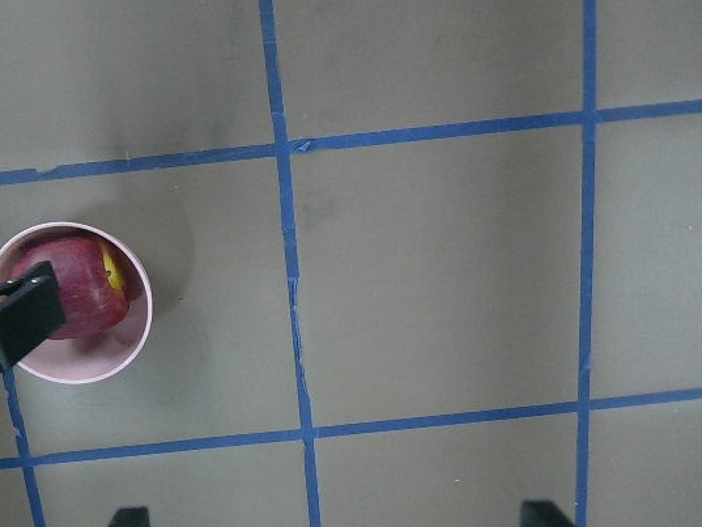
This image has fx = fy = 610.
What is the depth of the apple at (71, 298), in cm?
44.1
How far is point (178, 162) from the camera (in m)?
0.466
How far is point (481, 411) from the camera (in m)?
0.515
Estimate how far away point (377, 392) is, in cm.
51.0
